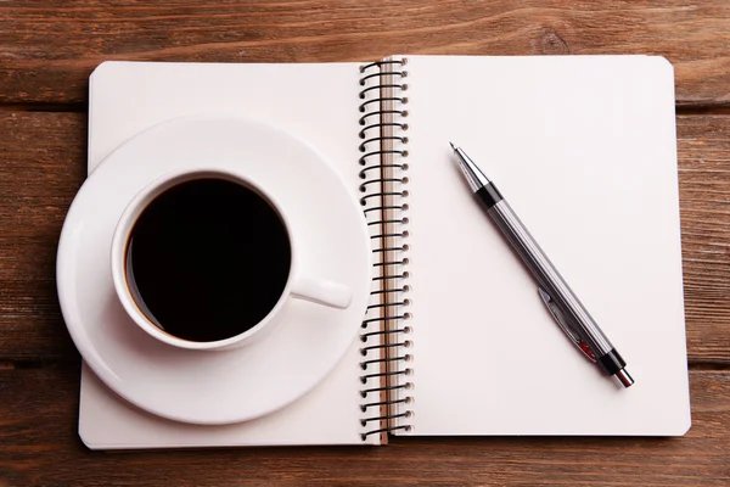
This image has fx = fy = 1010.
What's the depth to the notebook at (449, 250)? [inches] 18.8 inches
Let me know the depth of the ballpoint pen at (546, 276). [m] 0.475 meters
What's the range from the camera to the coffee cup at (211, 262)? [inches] 17.2 inches
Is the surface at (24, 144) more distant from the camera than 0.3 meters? yes
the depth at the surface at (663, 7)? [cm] 50.5 centimeters
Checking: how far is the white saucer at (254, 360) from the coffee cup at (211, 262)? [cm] 4.9 centimeters
